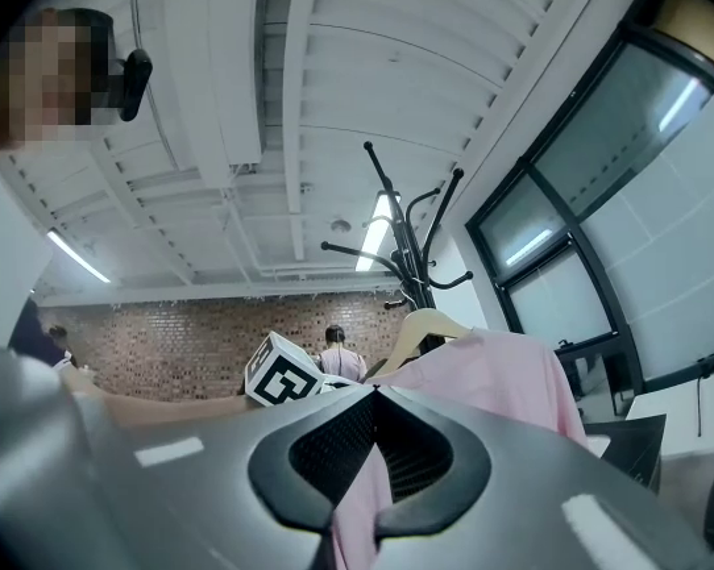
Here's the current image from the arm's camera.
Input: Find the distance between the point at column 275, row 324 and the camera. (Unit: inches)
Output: 104.2 in
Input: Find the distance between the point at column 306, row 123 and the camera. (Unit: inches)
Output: 51.7 in
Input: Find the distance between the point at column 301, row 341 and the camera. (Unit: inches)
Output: 102.2 in
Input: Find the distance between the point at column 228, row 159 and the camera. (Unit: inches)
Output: 45.3 in
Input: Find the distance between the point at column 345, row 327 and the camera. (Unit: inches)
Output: 110.2 in
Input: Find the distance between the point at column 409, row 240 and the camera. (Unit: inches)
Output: 17.7 in
